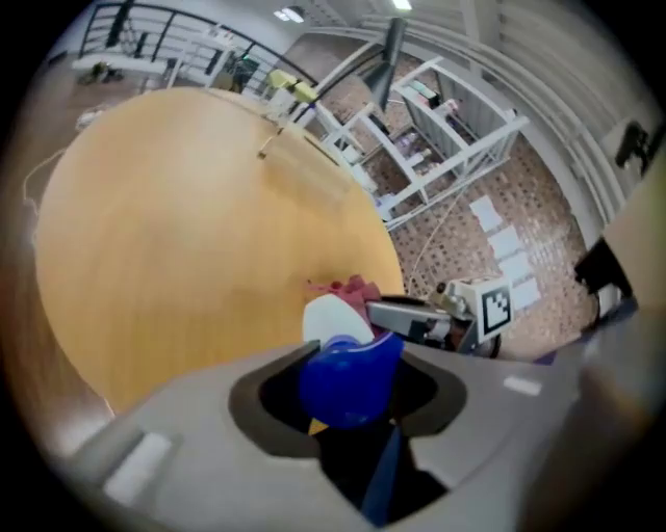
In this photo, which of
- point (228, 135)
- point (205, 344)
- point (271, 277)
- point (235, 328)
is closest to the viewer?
point (205, 344)

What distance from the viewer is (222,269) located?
16.8 centimetres

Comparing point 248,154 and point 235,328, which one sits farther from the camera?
point 248,154

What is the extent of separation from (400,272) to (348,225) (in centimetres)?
30.2

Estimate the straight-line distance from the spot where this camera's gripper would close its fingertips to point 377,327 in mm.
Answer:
75

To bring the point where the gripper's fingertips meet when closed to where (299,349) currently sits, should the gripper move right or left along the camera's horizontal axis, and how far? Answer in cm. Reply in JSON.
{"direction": "left", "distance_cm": 2.9}

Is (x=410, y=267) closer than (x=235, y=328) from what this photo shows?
No

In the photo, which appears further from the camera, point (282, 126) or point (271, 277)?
point (282, 126)

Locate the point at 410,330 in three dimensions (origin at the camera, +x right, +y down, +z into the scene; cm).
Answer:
(7.7, 7.4, 15.5)

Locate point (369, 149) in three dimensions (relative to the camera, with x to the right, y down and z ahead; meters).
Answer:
(0.379, -1.438, 1.693)

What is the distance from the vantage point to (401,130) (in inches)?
55.10

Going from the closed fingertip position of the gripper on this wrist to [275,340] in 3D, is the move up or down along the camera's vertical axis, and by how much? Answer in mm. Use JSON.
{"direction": "down", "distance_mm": 44}

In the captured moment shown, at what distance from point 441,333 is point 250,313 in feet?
0.748

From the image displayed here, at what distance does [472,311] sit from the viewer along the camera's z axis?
13.9 centimetres

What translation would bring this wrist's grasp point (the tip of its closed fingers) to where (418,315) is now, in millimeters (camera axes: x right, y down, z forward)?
(76, 2, 43)

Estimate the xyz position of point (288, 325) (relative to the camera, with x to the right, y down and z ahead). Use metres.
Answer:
(-0.069, 0.086, 0.200)

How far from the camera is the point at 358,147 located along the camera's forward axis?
1.576 metres

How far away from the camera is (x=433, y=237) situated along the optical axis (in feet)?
4.626

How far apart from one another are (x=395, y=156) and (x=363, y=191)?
53.8 cm

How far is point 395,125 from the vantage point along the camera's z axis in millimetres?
1471

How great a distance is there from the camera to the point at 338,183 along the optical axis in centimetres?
39.7

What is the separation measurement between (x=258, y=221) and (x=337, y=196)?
10.24 inches

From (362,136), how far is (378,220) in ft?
5.935

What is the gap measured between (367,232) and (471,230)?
4.305ft

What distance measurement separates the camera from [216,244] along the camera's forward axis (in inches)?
6.85

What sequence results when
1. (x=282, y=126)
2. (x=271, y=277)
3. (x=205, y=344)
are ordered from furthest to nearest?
1. (x=282, y=126)
2. (x=271, y=277)
3. (x=205, y=344)

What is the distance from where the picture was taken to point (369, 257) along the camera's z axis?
1.538ft
